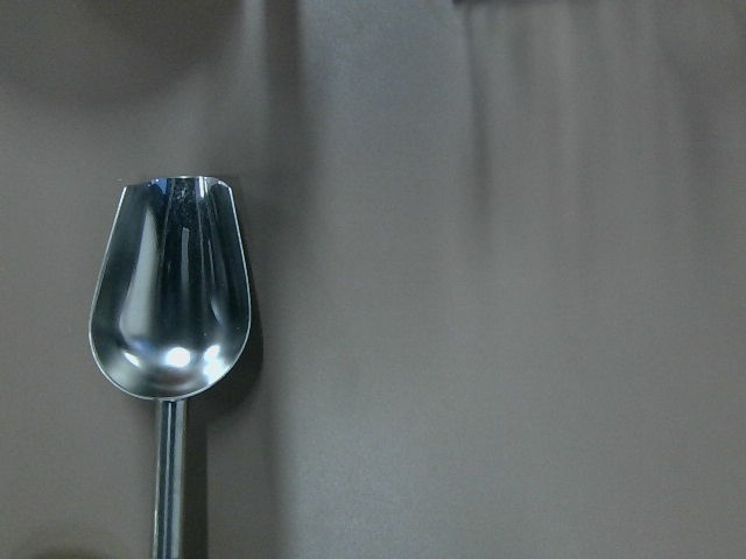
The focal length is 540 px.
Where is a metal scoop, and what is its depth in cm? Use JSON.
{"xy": [170, 292], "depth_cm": 32.9}
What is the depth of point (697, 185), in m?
0.367
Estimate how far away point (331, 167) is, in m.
0.364
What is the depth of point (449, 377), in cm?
36.0
